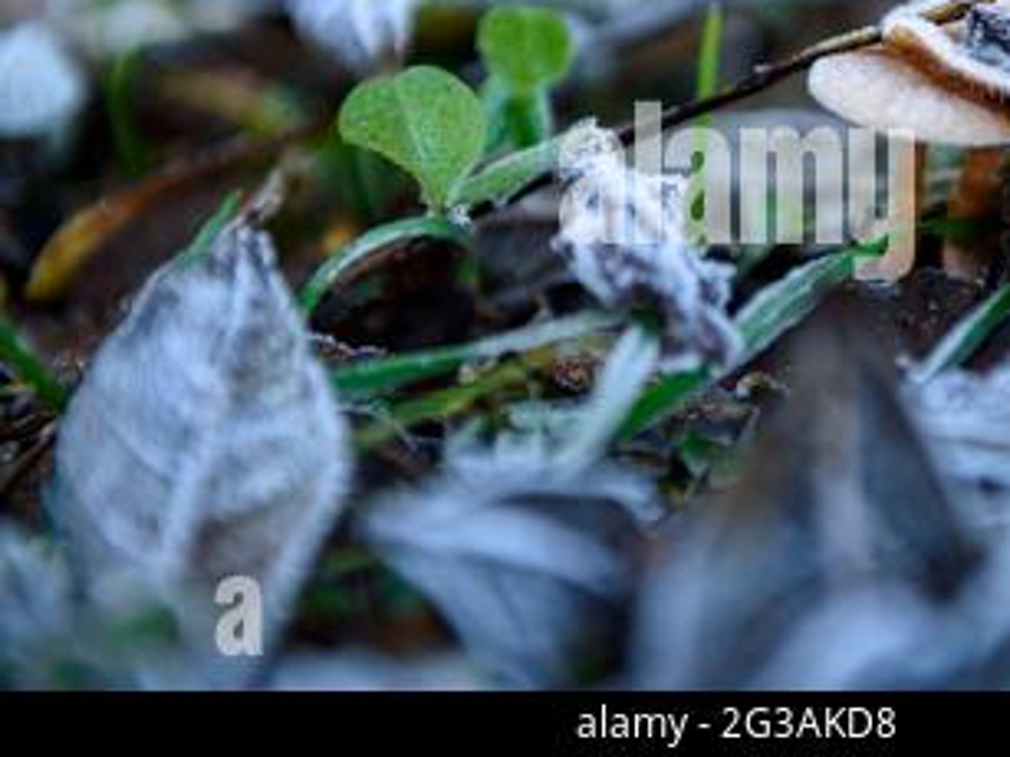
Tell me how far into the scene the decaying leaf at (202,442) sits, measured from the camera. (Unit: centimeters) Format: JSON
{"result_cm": 17.3}
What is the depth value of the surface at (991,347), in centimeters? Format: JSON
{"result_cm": 18.3}
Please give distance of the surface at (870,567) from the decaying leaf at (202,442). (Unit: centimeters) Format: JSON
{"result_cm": 4.8}
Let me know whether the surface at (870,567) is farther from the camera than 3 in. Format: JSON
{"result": true}
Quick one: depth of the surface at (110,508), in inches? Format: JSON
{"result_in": 6.8}
